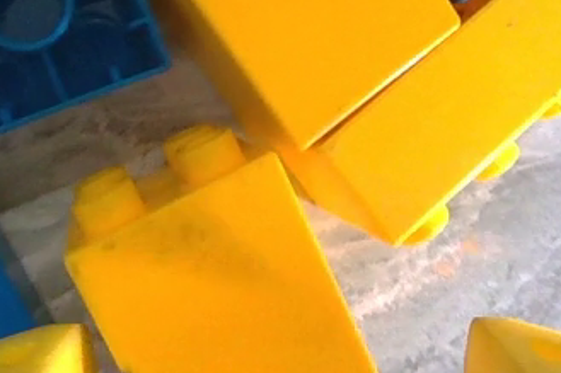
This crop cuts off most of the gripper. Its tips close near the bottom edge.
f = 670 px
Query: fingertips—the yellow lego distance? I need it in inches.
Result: 0.4 inches
